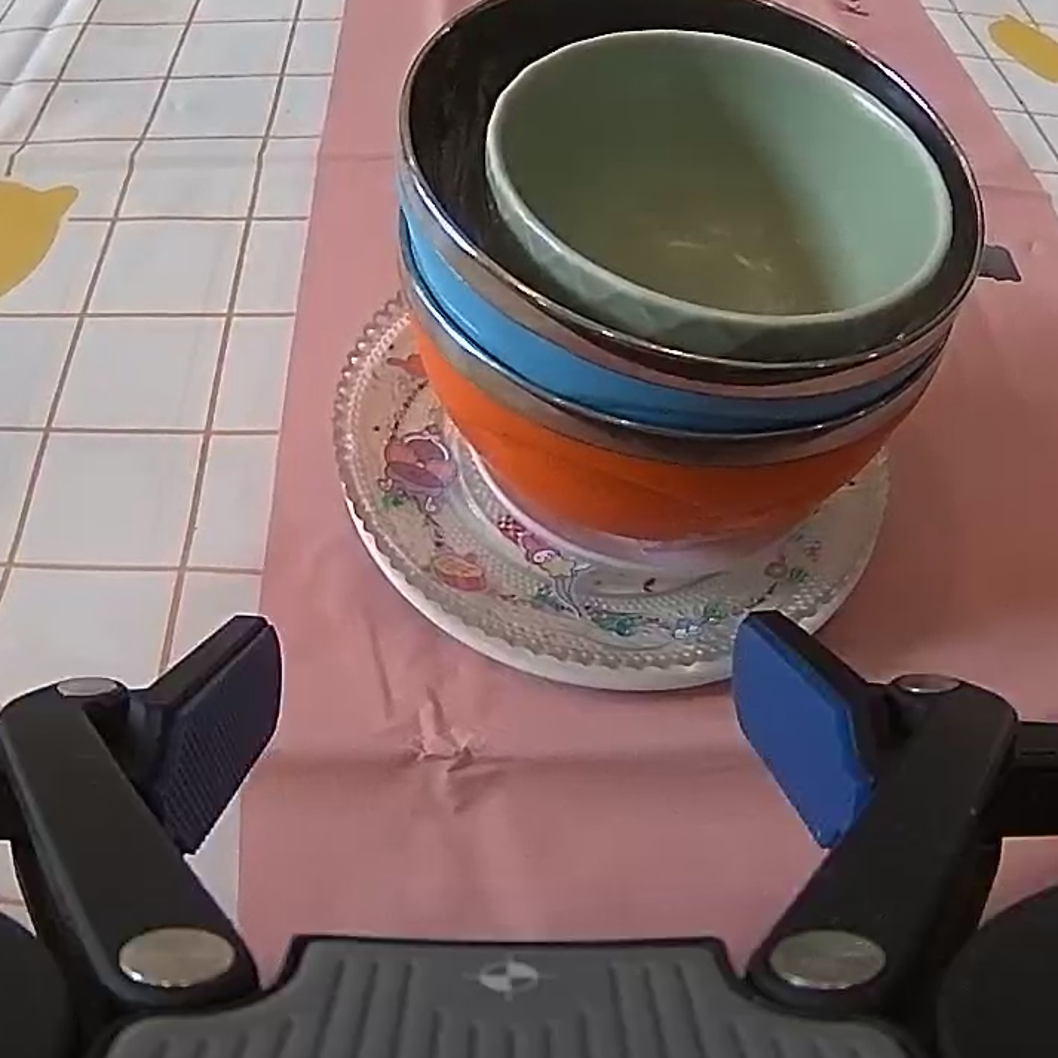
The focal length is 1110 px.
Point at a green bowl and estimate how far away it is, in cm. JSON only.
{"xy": [710, 195], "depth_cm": 24.9}
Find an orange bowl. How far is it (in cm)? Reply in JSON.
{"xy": [570, 483], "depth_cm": 21.9}
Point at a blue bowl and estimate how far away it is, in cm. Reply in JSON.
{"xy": [577, 382], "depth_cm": 19.7}
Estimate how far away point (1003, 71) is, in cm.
48.2
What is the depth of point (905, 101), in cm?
23.6
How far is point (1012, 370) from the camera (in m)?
0.34
